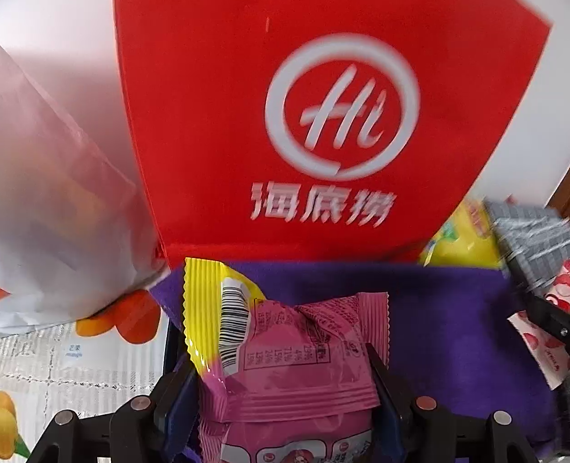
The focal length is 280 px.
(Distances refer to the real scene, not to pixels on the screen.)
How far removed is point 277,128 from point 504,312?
28.0 centimetres

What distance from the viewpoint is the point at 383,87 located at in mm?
125

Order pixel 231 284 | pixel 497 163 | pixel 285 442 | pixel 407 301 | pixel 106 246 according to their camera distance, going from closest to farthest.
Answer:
pixel 285 442 → pixel 231 284 → pixel 106 246 → pixel 407 301 → pixel 497 163

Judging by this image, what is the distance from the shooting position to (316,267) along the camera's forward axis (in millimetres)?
212

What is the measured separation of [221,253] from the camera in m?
0.20

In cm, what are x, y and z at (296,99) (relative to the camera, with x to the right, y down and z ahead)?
(0.6, -6.6, 12.9)

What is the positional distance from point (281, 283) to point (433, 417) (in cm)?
16.0

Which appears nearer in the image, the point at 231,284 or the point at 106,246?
the point at 231,284

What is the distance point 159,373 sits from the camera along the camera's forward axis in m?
0.17

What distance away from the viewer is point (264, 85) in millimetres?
122

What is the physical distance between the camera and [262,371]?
0.08 metres

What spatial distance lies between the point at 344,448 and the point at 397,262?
7.26 inches

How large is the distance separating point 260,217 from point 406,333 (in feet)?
0.51

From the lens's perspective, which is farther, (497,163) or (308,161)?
(497,163)

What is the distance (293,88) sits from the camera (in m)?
0.12

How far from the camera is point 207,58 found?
0.350ft

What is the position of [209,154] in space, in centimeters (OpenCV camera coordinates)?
(-4.1, -4.3, 14.6)
